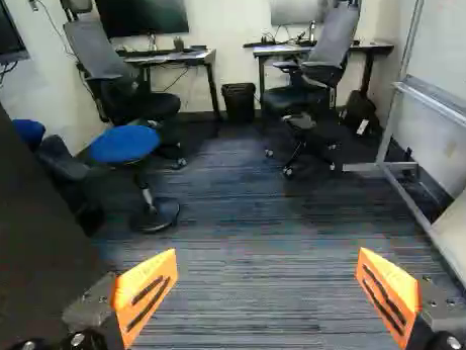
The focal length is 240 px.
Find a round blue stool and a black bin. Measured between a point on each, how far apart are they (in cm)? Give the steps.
Round blue stool: pixel (123, 145), depth ≈ 116.0 cm
Black bin: pixel (238, 94), depth ≈ 260.3 cm
Difference in the image plane ≈ 97.1 cm
Depth difference = 260.3 − 116.0 = 144.3 cm
Straight-line distance = √(difference in the image plane² + depth difference²) = √(97.1² + 144.3²) = 173.9 cm
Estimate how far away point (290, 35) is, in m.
2.44
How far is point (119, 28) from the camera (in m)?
2.26
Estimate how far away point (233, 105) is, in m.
2.68
